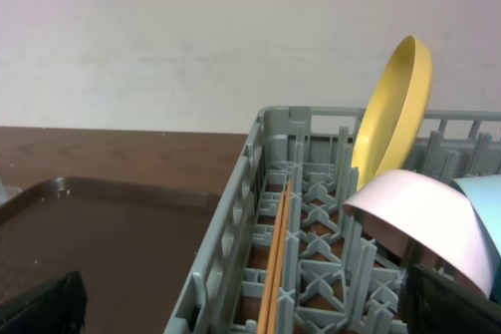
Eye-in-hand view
What lateral offset separates the pale yellow plate at (x=398, y=129) from the gripper's fingertips?
A. 135 millimeters right
B. 135 millimeters left
-> A.
How far away along the pointing direction is the pale yellow plate at (x=398, y=129) from the gripper fingertips?
A. 350 millimeters
B. 626 millimeters
C. 109 millimeters
D. 195 millimeters
-> D.
